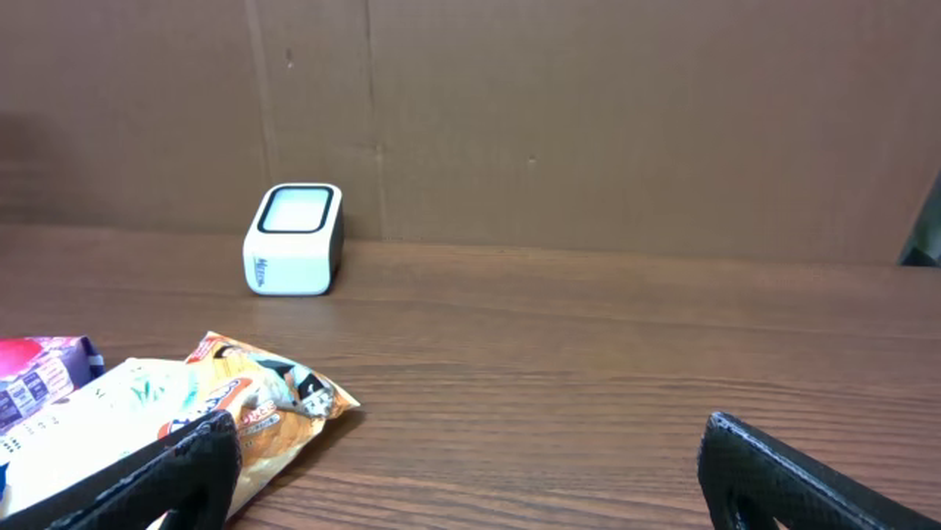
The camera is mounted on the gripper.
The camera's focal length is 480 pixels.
1. Can you tell me the distance from the gripper's fingers to the orange packet? (in metres)
0.226 m.
2. Tell me whether the jaws would still fall short of the scanner once pushed 0.52 m along their axis. Reply YES or NO.
NO.
3. Left of the end effector or right of it, where's the scanner?
Left.
